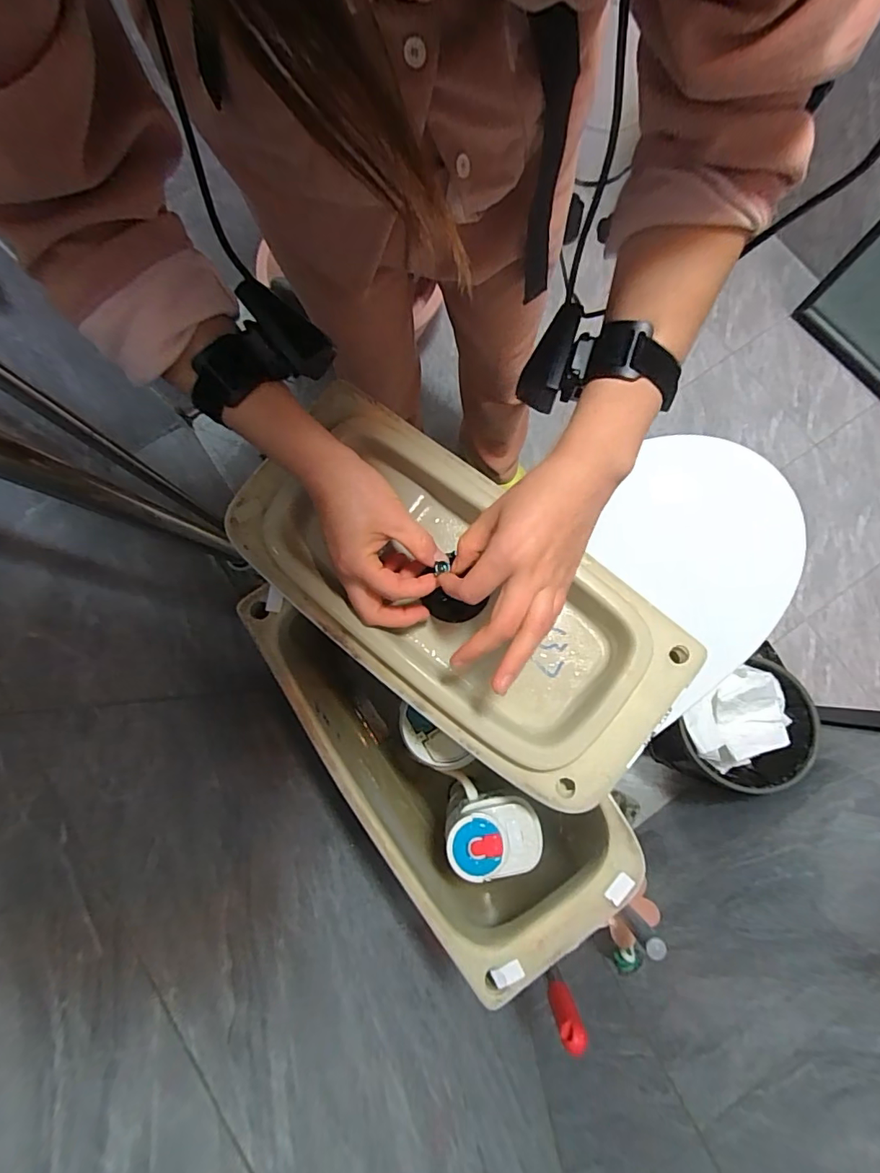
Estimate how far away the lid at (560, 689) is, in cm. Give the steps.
Opposite edges: (265, 462), (641, 752)
True size ≈ 38.8 cm
Size in pixels = √((641 − 265)² + (752 − 462)²) = 475 px
Focal length ≈ 500 px
Distance from the camera = focal length × true size ÷ size in pixels = 500 × 38.8 ÷ 475 = 40.8 cm
